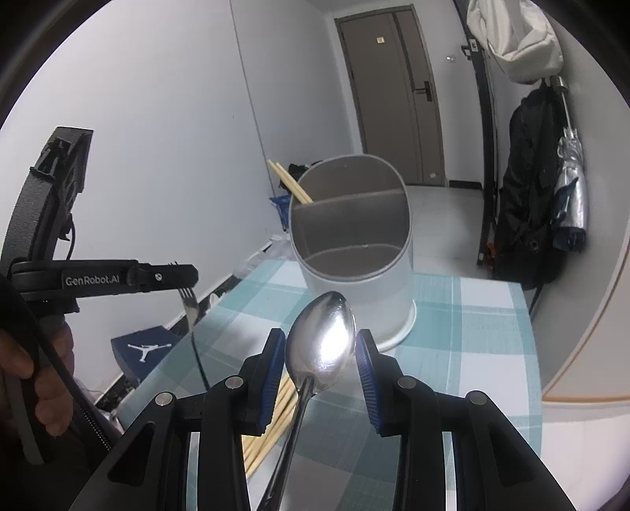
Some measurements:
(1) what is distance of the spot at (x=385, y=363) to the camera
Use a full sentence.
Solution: The spot at (x=385, y=363) sits 91 mm from the camera.
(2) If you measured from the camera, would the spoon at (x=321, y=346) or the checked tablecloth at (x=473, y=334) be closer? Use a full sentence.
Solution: Out of the spoon at (x=321, y=346) and the checked tablecloth at (x=473, y=334), closest to the camera is the spoon.
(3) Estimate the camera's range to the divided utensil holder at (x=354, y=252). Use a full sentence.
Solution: From the lens, the divided utensil holder at (x=354, y=252) is about 203 mm away.
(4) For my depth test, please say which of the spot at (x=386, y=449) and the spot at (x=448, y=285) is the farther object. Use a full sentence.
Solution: Between the spot at (x=386, y=449) and the spot at (x=448, y=285), the one lying at greater depth is the spot at (x=448, y=285).
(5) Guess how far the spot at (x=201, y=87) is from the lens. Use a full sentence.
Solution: The camera is separated from the spot at (x=201, y=87) by 798 mm.
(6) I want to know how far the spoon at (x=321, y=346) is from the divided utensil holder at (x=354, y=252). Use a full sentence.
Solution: Between the spoon at (x=321, y=346) and the divided utensil holder at (x=354, y=252), the distance is 104 mm.
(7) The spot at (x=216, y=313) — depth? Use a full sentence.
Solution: The spot at (x=216, y=313) has a depth from the camera of 349 mm.
